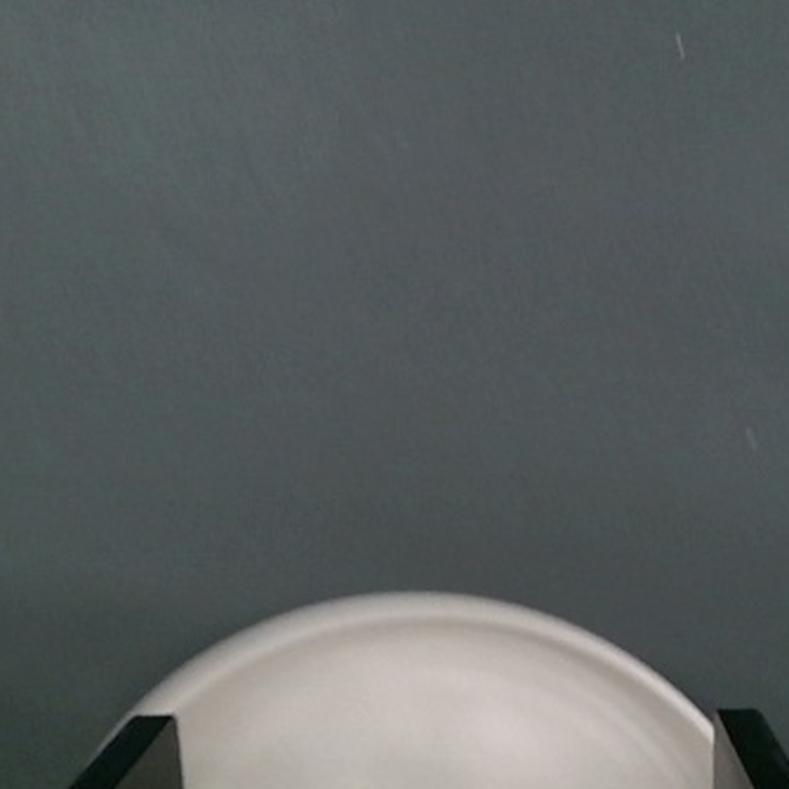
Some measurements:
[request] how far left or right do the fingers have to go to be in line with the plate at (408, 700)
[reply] left: 0.7 in
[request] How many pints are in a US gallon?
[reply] Eight pints
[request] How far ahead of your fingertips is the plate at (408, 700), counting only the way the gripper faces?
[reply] 3.2 in
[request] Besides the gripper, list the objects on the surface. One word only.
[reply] Plate
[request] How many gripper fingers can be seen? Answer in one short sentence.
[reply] Two gripper fingers can be seen.
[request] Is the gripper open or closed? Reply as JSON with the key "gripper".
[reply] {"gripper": "open"}
